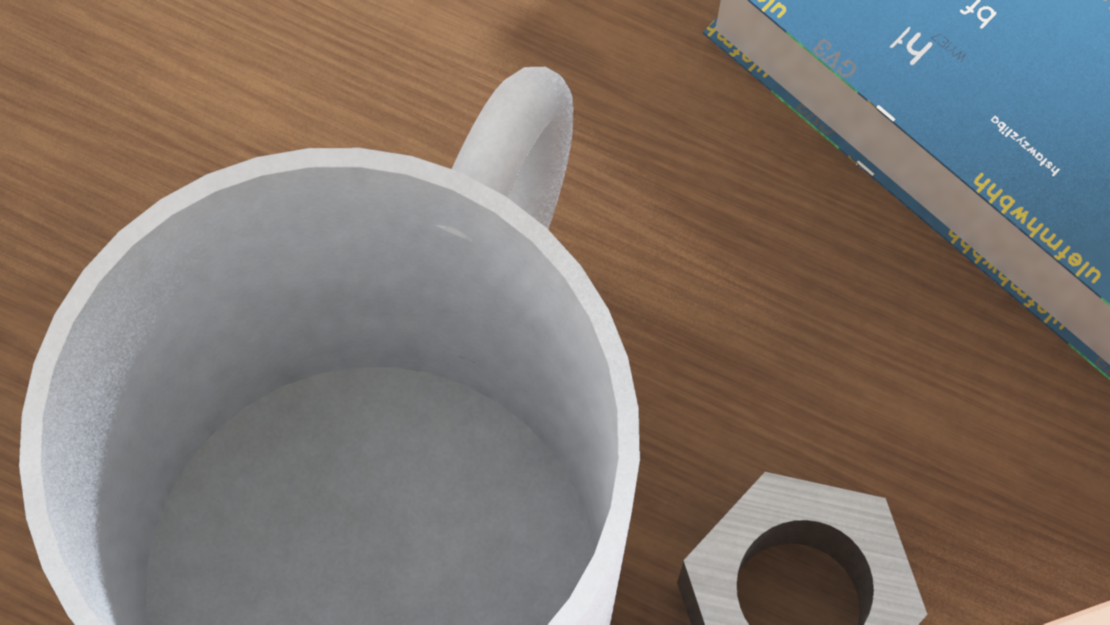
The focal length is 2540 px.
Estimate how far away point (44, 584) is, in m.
0.473
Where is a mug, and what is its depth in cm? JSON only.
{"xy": [341, 396], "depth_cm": 48.0}
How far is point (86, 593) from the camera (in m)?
0.375
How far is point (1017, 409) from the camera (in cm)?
48.6
